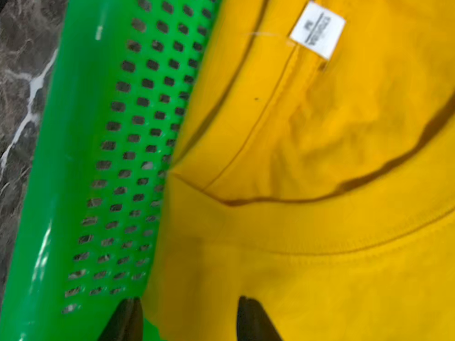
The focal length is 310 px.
Aligning the claw with the yellow t-shirt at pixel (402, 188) in the gripper frame takes 81 millimeters to the right and 19 millimeters up.
As far as I can tell, the yellow t-shirt is 117 millimeters from the camera.
